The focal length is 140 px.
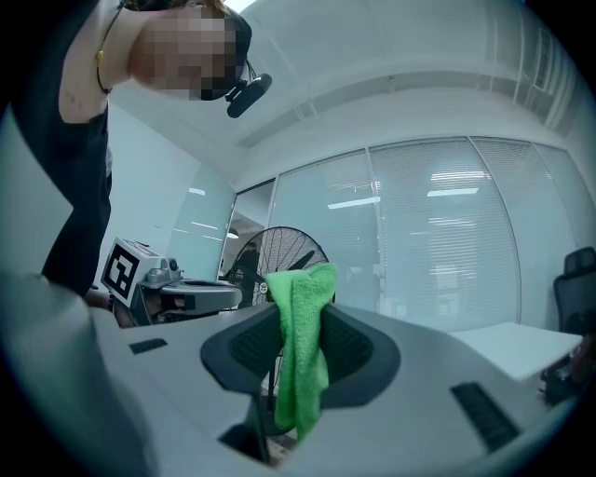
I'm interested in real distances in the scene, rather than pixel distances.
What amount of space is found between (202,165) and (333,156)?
180.0 centimetres

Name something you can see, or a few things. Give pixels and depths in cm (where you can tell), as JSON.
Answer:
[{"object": "cloth", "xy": [301, 354], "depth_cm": 8.4}, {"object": "glass partition", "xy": [448, 243]}]

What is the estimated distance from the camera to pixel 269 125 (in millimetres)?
2031

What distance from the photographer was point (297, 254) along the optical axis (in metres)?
0.79

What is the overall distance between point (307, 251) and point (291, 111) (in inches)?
88.23

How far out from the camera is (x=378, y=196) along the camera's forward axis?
100.7cm

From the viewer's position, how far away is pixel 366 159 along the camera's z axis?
116.0 cm

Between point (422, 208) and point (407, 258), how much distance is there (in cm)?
38.2

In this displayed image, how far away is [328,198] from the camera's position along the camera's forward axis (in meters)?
1.24

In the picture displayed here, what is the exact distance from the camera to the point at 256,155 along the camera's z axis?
2.26 m

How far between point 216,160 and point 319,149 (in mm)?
1737

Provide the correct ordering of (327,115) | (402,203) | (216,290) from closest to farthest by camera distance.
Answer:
(216,290) → (402,203) → (327,115)

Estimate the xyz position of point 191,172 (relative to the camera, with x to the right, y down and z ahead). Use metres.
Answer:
(-1.200, -0.677, 1.220)

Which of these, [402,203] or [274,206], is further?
[274,206]

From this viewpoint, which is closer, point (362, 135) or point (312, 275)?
point (312, 275)

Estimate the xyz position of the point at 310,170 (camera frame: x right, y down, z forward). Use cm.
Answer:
(9.4, -71.8, 146.5)

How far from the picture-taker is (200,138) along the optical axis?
173.1 cm

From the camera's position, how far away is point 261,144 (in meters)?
2.33
